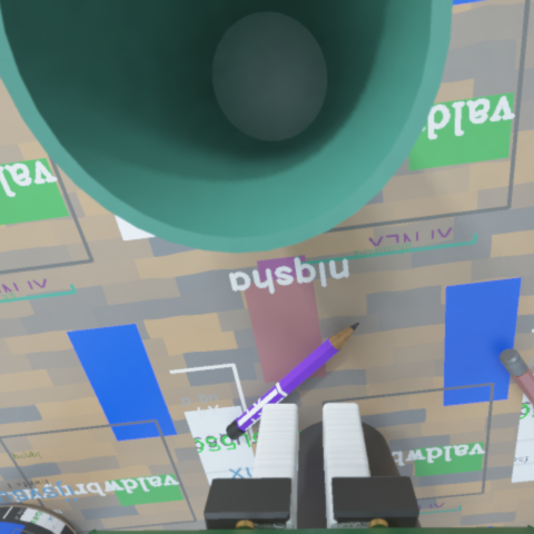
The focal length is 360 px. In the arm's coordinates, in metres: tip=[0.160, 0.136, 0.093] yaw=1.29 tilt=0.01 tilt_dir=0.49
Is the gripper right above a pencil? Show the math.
Pencil: at (289, 382)
Spot straight below the gripper: (309, 368)
Offset right in the image ≈ -0.009 m
Offset up in the image ≈ -0.008 m
Image right, in the arm's axes = (cos(yaw), sin(yaw)) = (cos(1.29), sin(1.29)) = (0.277, 0.961)
Image up, in the arm's axes = (-sin(yaw), cos(yaw)) = (-0.961, 0.277)
Move = offset right × image right + offset up × image up = -0.009 × (0.277, 0.961) + (-0.008) × (-0.961, 0.277) = (0.005, -0.011) m
New position = tip + move = (0.160, 0.136) + (0.005, -0.011) = (0.165, 0.125) m
Length of the move = √(0.005² + (-0.011)²) = 0.012 m
Lined up (within 0.02 m)? 0.012 < 0.02, so yes
